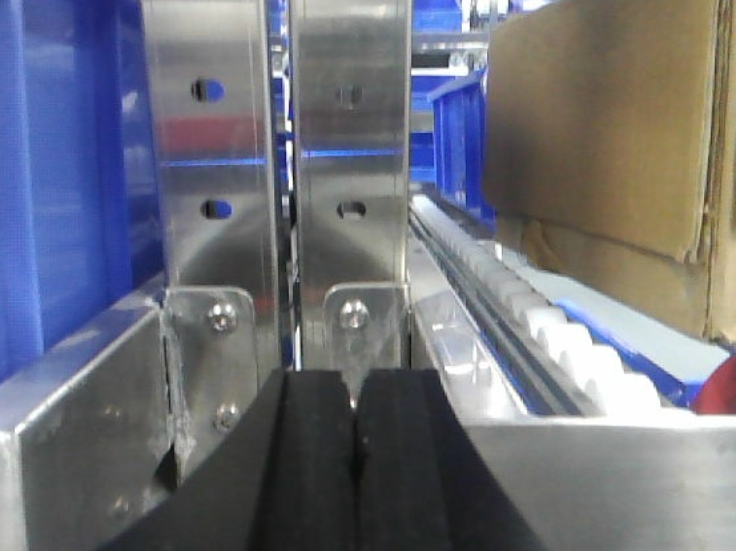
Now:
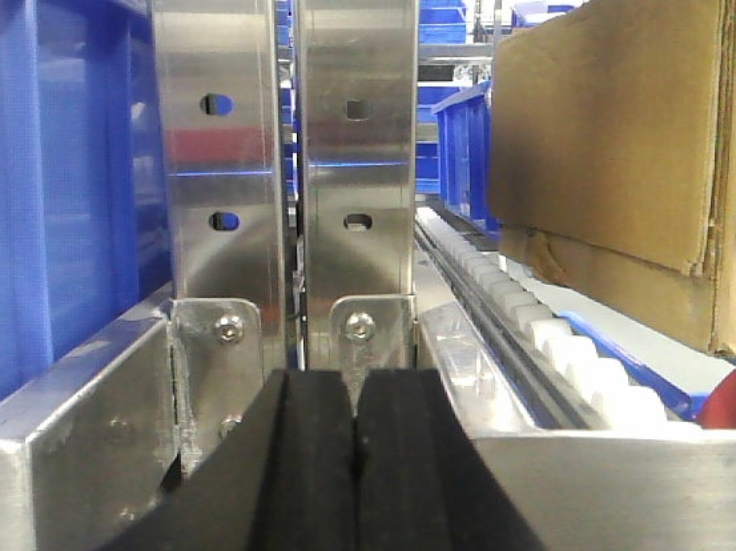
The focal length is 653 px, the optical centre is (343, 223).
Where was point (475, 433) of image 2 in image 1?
[469, 420]
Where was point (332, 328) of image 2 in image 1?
[325, 317]
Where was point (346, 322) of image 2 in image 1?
[340, 311]
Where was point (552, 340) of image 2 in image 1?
[547, 328]
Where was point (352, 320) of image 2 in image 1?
[346, 309]
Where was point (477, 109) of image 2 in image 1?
[472, 97]
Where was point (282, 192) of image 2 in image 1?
[275, 181]
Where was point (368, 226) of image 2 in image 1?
[361, 215]
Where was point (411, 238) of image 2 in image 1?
[406, 227]
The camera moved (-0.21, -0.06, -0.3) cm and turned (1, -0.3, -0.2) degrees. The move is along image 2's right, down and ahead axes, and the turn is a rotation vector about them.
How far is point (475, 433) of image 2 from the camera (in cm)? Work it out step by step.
Match in image 1: (469, 420)
Lens distortion: small
Without the rotation = (469, 420) rotated by (-1, 0.3, 0.2) degrees = (473, 433)
Shift in x = 473 - 475 = -2 px, too small to triangulate
Estimated depth: about 16.6 cm
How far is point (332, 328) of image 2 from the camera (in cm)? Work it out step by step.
Match in image 1: (325, 317)
Lens distortion: small
Without the rotation = (325, 317) rotated by (-1, 0.3, 0.2) degrees = (328, 329)
Shift in x = 328 - 332 = -4 px, too small to triangulate
Estimated depth: about 27.2 cm
